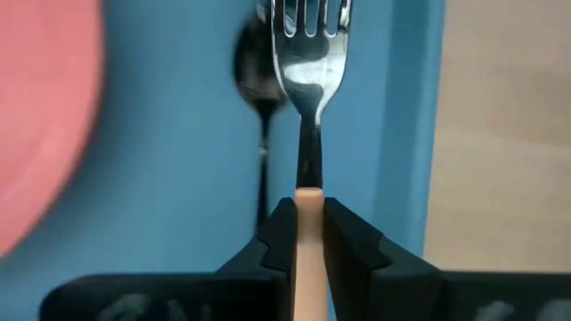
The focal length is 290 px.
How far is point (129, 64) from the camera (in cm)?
16.4
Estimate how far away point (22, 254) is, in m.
0.158
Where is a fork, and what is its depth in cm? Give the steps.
Location: (310, 54)
Endpoints: (311, 35), (311, 186)
Size in pixels = 186 - 35 = 151 px
Actual size ≈ 5.8 cm
Distance from the camera = focal length × actual size / size in pixels = 290 × 5.8 / 151 = 11.1 cm
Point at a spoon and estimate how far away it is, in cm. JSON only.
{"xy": [254, 72], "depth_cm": 16.7}
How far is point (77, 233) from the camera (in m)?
0.161
